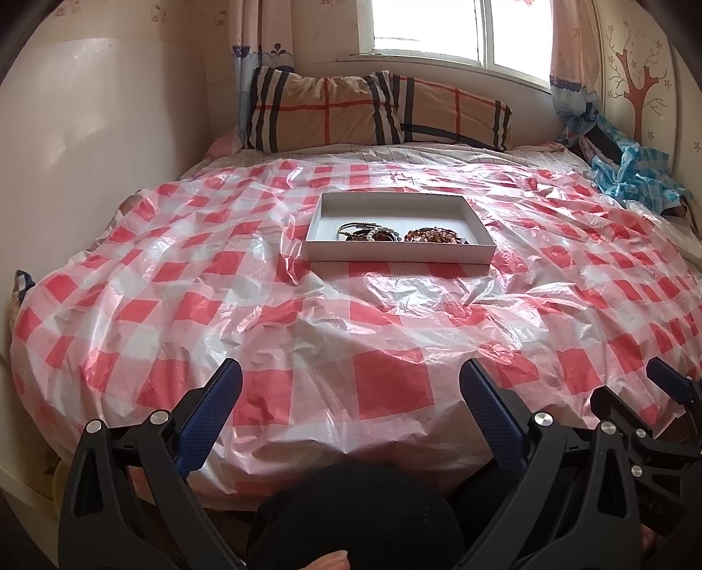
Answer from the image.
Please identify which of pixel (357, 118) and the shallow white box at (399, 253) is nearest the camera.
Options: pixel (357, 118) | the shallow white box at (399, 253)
the shallow white box at (399, 253)
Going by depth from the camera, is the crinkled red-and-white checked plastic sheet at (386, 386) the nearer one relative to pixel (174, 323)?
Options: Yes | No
Yes
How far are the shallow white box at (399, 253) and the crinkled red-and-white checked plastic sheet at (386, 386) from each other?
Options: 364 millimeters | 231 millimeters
231 millimeters
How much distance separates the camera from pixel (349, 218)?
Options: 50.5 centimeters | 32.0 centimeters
50.5 centimeters
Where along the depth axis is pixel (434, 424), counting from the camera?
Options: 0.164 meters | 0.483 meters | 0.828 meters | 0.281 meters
0.164 meters
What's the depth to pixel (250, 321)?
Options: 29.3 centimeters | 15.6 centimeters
29.3 centimeters
